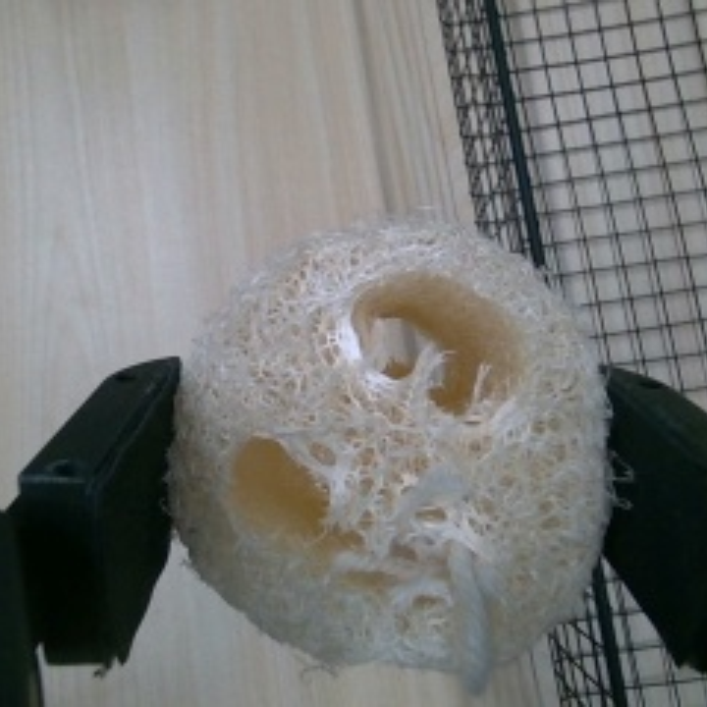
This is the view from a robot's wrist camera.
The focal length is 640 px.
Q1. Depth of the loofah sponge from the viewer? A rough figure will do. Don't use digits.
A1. Seven centimetres.

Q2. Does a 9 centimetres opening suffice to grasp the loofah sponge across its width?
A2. Yes.

